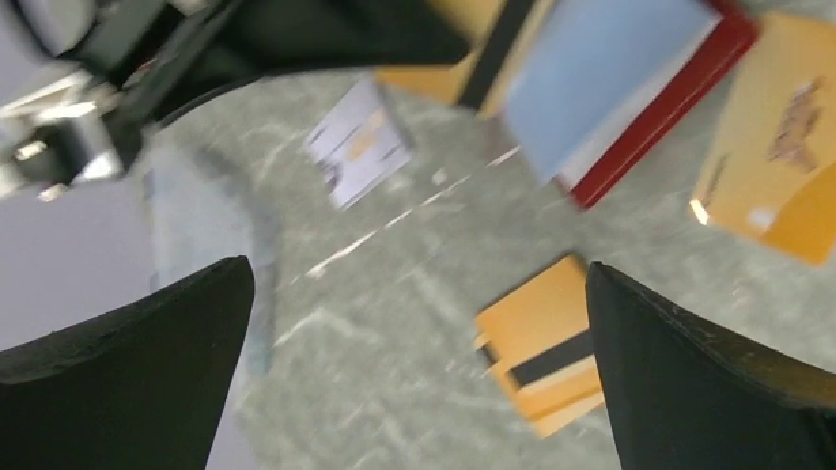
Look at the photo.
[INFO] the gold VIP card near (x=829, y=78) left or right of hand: right
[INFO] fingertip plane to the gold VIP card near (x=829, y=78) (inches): 3
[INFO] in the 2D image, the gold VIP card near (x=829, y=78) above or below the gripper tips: above
